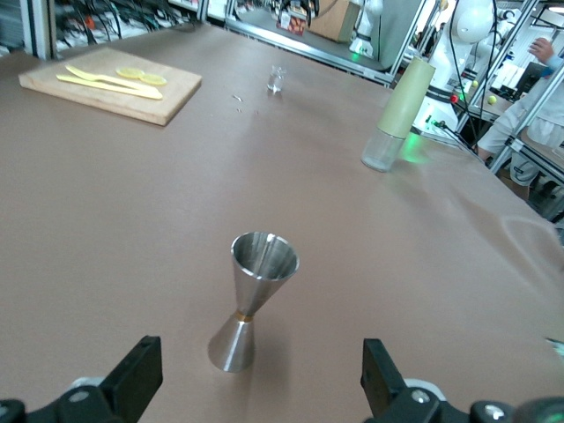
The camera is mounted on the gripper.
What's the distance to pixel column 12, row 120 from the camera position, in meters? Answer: 0.483
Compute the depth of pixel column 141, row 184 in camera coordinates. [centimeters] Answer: 45.1
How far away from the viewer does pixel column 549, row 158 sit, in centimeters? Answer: 162.9
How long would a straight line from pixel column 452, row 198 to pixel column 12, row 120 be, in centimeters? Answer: 81.8
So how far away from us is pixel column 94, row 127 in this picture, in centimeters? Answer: 53.7
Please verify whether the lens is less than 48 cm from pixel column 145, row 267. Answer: Yes.
